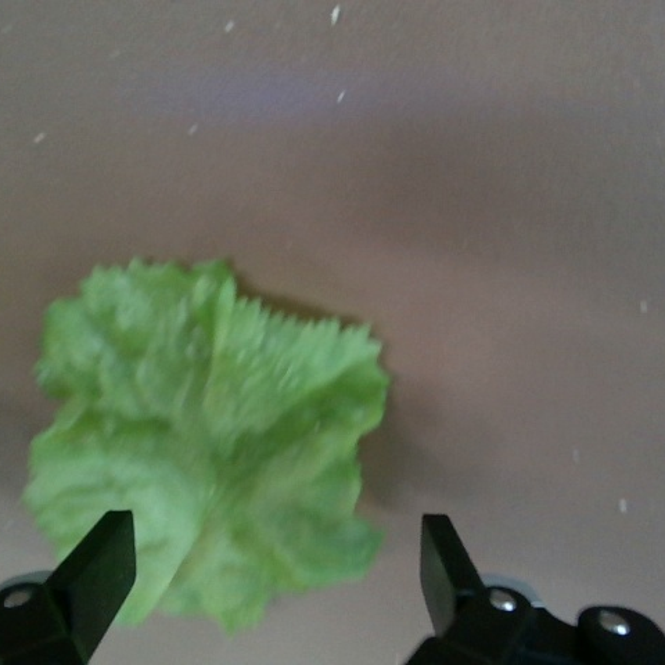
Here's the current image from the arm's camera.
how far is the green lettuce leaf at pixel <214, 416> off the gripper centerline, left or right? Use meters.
Left by 0.020m
